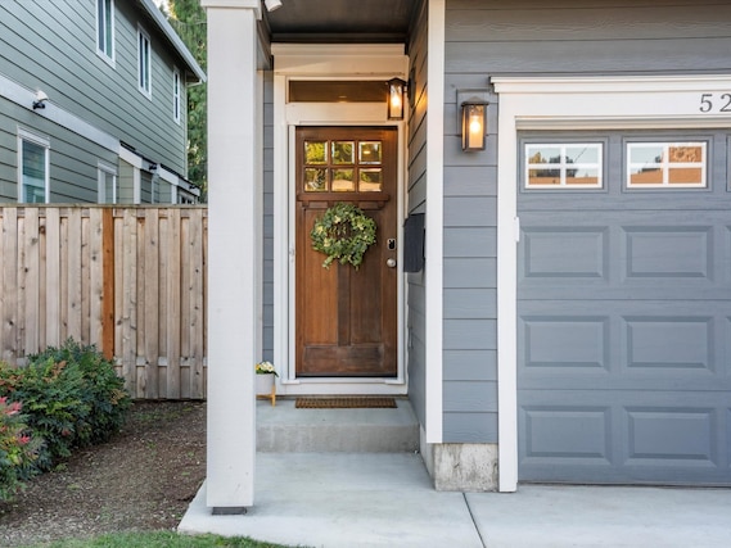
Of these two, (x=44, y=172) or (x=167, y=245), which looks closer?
(x=167, y=245)

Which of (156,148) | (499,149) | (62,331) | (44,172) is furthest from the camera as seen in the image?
(156,148)

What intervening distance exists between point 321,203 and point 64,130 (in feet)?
14.5

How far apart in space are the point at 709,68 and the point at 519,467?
2.55 metres

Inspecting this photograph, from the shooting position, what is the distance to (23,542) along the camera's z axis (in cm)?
297

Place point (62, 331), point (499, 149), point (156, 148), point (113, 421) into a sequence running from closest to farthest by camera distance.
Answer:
point (499, 149) < point (113, 421) < point (62, 331) < point (156, 148)

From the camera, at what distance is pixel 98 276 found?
564 centimetres

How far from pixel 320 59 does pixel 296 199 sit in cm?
109

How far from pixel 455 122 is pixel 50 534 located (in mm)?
3076

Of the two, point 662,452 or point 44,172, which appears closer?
point 662,452

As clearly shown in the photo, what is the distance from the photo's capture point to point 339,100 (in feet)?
16.2

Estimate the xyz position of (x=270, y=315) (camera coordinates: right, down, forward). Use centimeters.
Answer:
(-73, 32, 478)

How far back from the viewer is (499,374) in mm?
3623

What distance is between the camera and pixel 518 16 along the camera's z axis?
3.63m

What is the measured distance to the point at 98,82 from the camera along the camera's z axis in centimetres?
851

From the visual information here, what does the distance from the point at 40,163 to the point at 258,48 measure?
3.96 metres

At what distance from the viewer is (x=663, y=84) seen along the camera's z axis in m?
3.61

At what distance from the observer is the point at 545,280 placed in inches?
146

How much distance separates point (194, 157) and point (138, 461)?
15.8m

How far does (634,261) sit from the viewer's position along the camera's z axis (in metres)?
3.72

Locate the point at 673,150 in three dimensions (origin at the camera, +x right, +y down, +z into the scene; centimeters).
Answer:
(182, -73, 374)

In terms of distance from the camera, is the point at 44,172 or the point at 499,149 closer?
the point at 499,149

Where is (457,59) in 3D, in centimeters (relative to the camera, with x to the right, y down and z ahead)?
(53, -124, 362)
